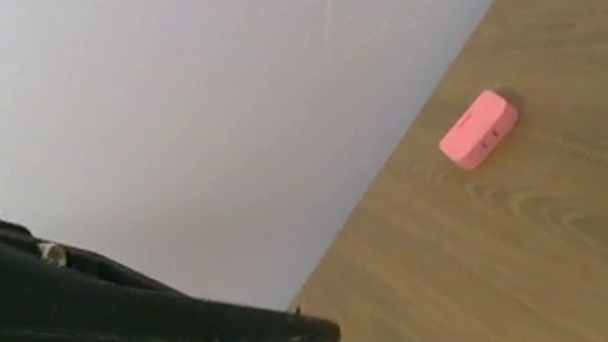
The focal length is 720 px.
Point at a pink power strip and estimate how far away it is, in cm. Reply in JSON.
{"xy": [490, 115], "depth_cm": 58.7}
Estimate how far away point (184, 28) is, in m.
0.702
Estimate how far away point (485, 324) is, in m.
0.483
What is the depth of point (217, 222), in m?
0.761
